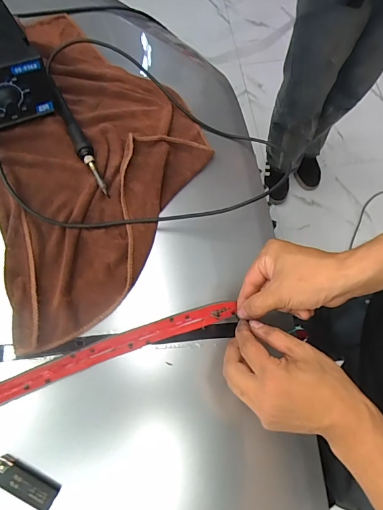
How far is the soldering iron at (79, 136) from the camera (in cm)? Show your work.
Edge pixels: (48, 73), (107, 193)
Actual span parallel to the image plane ≈ 18.1 cm
Apparent span = √((107 − 48)² + (193 − 73)²) = 134 px
Focal length ≈ 370 px
Distance = focal length × actual span / apparent span = 370 × 18.1 / 134 = 50.0 cm
